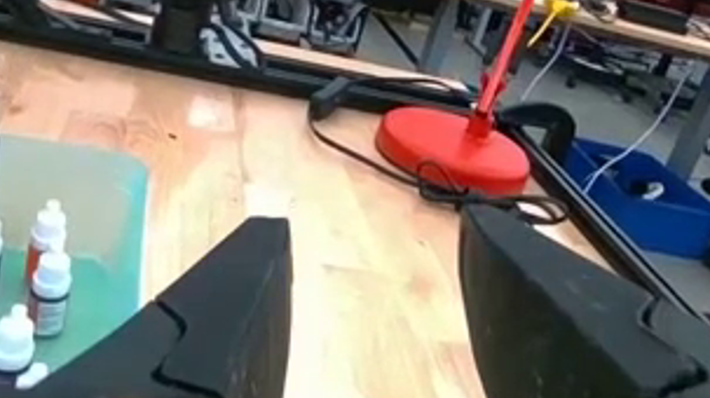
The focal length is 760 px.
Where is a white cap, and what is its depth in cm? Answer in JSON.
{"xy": [10, 347], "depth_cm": 31.2}
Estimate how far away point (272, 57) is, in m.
0.81
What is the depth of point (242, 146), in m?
0.63
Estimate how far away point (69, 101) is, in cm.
61.8
